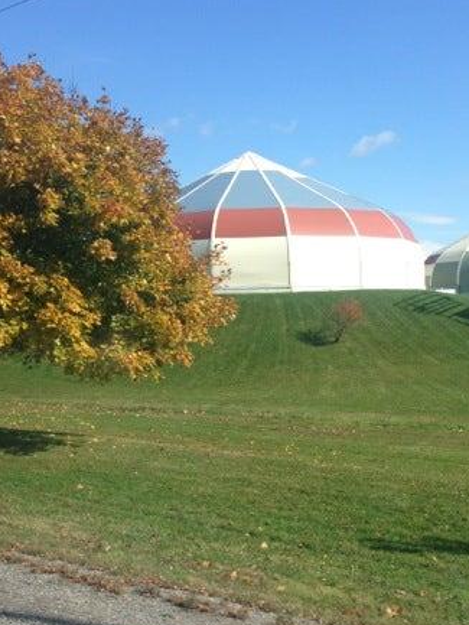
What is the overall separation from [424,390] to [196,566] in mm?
33402

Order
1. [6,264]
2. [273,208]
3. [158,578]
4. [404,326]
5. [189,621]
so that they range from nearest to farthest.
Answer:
1. [189,621]
2. [158,578]
3. [6,264]
4. [404,326]
5. [273,208]

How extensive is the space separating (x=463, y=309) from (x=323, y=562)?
5772 cm

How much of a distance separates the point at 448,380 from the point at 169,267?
30222mm

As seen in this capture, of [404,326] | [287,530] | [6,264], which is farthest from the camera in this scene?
[404,326]

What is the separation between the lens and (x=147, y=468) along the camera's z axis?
15389 millimetres

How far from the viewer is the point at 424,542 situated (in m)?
10.8

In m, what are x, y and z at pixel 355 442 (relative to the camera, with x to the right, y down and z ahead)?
(2.73, 2.93, 21.98)

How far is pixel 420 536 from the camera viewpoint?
1114cm

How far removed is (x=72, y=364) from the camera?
15.4 m

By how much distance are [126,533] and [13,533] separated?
1171 millimetres

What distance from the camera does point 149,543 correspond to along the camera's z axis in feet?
31.9

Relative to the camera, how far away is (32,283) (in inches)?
568

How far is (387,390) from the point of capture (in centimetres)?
4131

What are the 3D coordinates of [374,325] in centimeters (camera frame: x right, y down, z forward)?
(848, 80, 5948)

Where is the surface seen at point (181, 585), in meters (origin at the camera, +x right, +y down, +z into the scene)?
(-0.44, 2.26, 7.97)

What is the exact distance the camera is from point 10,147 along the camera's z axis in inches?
581

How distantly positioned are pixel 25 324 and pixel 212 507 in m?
4.38

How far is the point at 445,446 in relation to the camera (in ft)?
72.3

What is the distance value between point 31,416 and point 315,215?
50.3 metres

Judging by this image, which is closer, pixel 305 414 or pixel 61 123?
pixel 61 123

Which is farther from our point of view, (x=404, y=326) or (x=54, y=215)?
(x=404, y=326)
